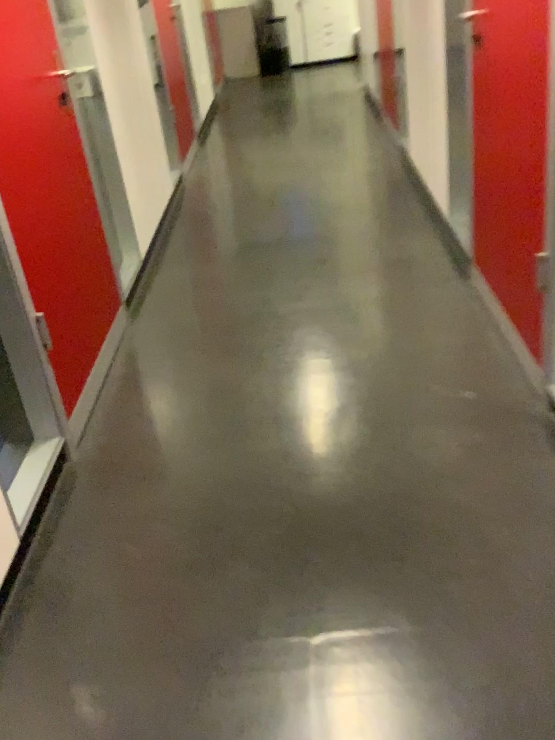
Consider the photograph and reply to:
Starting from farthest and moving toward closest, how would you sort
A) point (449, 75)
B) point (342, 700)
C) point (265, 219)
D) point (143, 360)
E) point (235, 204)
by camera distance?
point (235, 204)
point (265, 219)
point (449, 75)
point (143, 360)
point (342, 700)

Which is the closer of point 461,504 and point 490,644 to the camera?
point 490,644

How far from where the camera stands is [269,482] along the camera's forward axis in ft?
7.46

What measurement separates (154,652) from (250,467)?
2.27ft

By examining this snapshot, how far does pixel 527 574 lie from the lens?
183cm

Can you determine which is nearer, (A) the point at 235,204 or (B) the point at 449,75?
(B) the point at 449,75

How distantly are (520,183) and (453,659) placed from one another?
1507 millimetres

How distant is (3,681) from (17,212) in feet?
3.97

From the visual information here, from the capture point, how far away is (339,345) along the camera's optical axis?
2.93 metres

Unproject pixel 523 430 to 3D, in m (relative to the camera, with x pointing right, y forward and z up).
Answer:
(0.73, 2.33, -0.18)

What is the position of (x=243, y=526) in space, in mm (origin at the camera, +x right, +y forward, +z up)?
(-93, 2116, -420)

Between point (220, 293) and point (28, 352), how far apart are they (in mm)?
1372

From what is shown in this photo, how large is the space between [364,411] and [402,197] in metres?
2.19

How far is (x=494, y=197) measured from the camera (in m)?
2.80

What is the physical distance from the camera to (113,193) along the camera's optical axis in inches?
132

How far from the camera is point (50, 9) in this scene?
2621 mm

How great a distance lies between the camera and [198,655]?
5.75ft

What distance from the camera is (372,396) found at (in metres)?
2.59

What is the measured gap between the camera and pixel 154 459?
244 centimetres

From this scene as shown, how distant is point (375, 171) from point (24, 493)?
3.45 meters

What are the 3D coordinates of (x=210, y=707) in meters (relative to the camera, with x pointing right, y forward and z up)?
(-0.14, 1.63, -0.69)

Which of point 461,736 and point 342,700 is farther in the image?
point 342,700

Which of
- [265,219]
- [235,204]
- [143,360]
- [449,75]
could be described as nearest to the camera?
[143,360]
